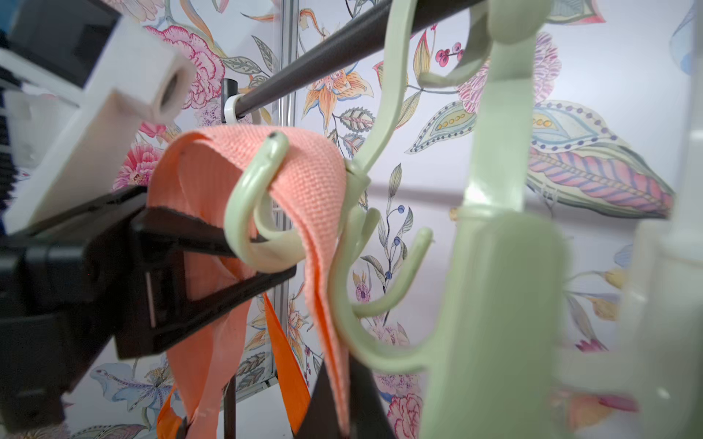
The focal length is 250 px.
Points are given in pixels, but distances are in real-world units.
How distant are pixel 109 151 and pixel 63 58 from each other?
0.03 m

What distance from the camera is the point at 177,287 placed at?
11.5cm

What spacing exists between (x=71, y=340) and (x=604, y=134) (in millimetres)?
356

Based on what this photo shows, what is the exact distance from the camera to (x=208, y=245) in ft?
0.38

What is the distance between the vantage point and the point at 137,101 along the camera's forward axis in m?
0.09

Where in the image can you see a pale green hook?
(237, 213)

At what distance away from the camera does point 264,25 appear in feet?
1.87

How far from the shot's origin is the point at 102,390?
0.48 metres

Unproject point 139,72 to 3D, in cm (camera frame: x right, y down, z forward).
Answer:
(-7.3, -4.6, 8.7)

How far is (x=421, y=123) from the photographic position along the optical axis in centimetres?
35.1

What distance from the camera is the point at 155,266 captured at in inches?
4.07

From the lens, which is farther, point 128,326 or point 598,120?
point 598,120

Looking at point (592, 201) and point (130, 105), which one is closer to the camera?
point (130, 105)

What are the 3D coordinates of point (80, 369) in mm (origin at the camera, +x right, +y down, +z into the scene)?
(-94, 53, 88)

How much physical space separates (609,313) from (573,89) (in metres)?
0.19

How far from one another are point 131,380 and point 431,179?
68.8 centimetres

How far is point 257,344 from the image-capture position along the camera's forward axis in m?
0.65

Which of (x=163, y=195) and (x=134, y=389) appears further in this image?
(x=134, y=389)
